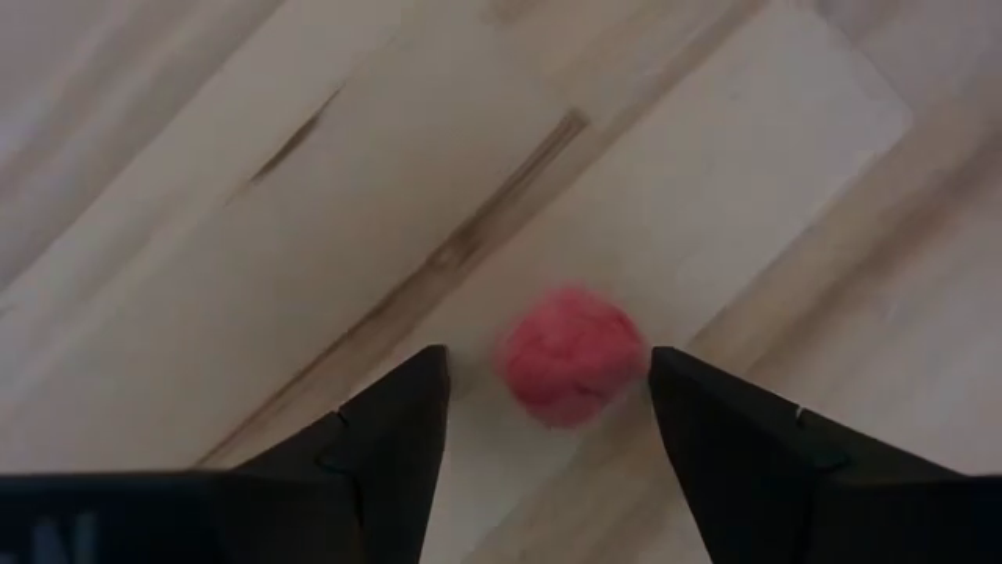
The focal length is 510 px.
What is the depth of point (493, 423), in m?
0.108
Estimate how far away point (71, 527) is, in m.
0.036
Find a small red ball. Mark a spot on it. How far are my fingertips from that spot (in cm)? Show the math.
Where the fingertips would meet: at (551, 375), depth ≈ 11.0 cm
Small red ball: at (569, 353), depth ≈ 10.6 cm
Forward = object depth − fingertip depth = 10.6 − 11.0 = -0.4 cm
Right of the fingertips ≈ 0.3 cm
Down from the fingertips ≈ -0.5 cm
Total distance = √(forward² + right² + down²) = √((-0.4)² + 0.3² + (-0.5)²) = 0.7 cm
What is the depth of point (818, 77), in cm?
10.5
